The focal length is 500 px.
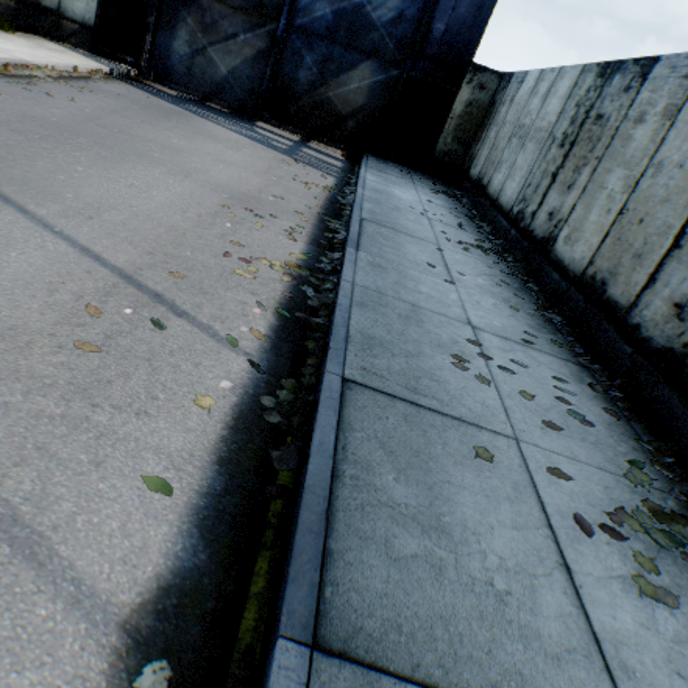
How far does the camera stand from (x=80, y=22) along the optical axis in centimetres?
1371

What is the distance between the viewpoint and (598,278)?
247 inches

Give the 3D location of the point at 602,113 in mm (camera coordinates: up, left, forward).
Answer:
(3501, -3876, 7410)

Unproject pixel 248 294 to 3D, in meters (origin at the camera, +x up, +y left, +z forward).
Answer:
(0.49, 0.92, 4.68)

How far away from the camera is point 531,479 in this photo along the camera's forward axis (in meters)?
3.47

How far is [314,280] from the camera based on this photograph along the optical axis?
5.54 meters

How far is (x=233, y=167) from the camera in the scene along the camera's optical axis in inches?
340

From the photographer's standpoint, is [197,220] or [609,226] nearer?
[197,220]

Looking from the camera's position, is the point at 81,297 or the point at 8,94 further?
the point at 8,94

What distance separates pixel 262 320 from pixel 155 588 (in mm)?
2510

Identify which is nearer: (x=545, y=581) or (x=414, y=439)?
(x=545, y=581)

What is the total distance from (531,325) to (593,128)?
369 cm

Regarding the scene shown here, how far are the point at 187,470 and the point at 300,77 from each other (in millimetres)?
14553

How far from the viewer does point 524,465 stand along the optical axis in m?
3.59

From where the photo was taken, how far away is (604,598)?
283cm

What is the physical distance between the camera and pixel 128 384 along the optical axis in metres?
3.08

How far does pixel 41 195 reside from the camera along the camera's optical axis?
4863 millimetres

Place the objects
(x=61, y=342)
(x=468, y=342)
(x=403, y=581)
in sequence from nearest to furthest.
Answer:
(x=403, y=581) < (x=61, y=342) < (x=468, y=342)

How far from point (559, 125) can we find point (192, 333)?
8.11 metres

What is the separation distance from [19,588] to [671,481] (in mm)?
4244

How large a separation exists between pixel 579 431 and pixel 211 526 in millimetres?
3115

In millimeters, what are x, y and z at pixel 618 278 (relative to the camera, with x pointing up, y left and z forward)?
(786, -3110, 5874)

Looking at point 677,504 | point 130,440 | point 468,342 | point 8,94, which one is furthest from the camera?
point 8,94
